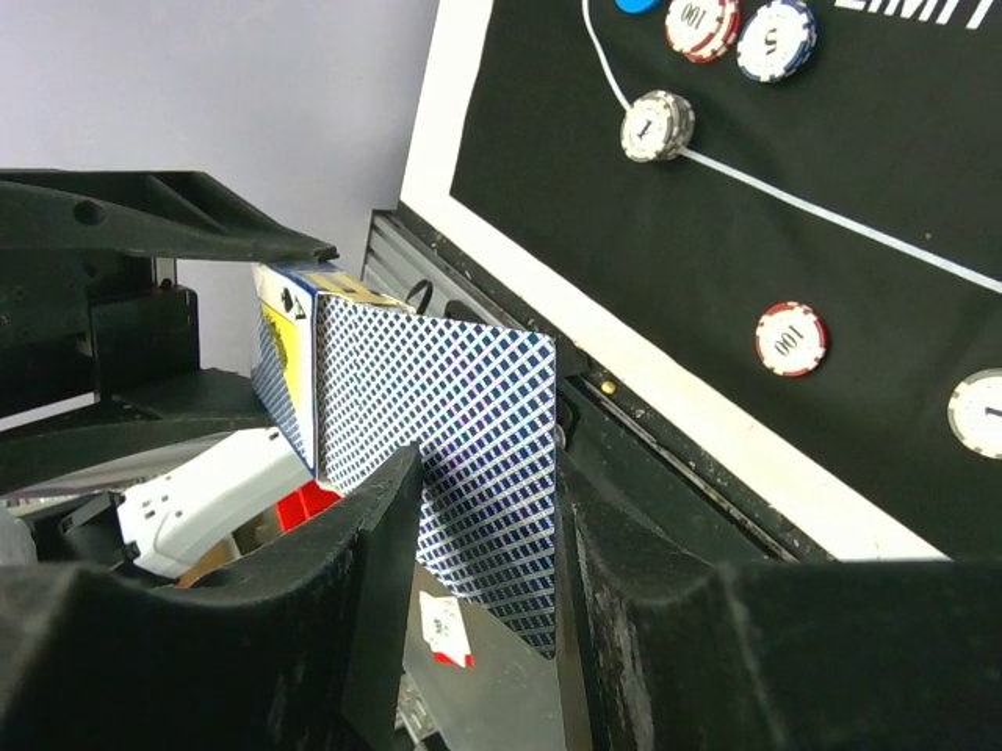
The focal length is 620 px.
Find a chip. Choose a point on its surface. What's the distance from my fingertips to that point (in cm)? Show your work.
Where the fingertips would meet: at (479, 460), depth ≈ 14.9 cm
Chip: at (791, 337), depth ≈ 34.5 cm
Ahead = object depth - fingertip depth = 34.5 - 14.9 = 19.6 cm
Right of the fingertips ≈ 16.8 cm
Down from the fingertips ≈ -4.3 cm
Straight-line distance = √(ahead² + right² + down²) = √(19.6² + 16.8² + (-4.3)²) = 26.2 cm
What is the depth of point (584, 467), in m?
0.496
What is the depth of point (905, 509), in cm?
31.4
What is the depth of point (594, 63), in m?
0.443
